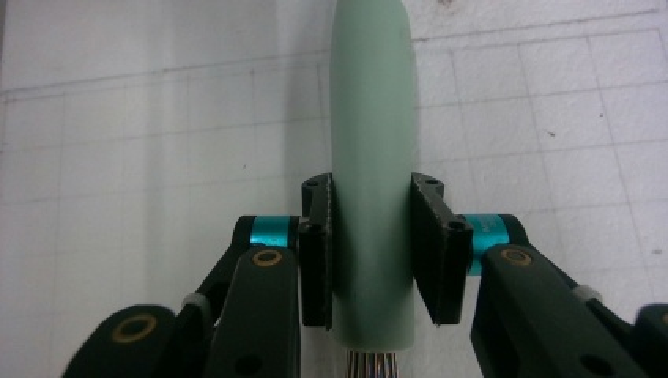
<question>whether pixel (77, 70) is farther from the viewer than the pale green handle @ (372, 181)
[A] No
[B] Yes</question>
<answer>B</answer>
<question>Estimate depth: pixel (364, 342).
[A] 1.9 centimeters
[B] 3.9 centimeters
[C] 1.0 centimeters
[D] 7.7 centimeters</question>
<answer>D</answer>
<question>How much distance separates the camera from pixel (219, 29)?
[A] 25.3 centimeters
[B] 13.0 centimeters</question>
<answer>B</answer>
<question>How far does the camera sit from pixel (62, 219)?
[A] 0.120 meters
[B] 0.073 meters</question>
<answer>A</answer>
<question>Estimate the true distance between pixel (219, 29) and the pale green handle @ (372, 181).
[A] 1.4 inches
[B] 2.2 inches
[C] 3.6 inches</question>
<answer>C</answer>
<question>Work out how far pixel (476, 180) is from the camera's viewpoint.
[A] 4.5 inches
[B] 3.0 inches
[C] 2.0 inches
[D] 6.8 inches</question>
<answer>A</answer>
